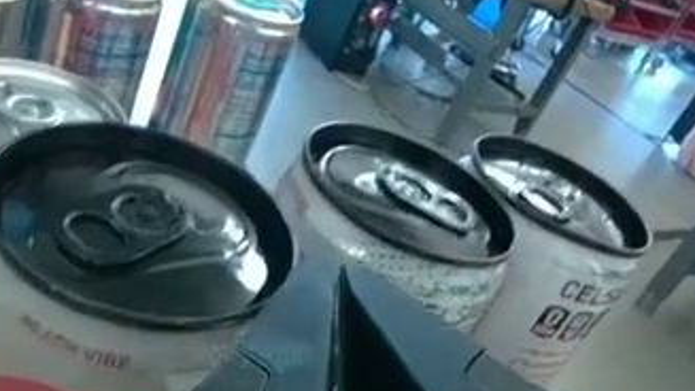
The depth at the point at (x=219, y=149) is 12.8 inches.
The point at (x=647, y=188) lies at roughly 158.6 inches from the camera.
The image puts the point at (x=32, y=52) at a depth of 10.1 inches.
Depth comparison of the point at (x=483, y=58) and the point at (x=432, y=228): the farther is the point at (x=483, y=58).
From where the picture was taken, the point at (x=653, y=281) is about 112.7 inches away.
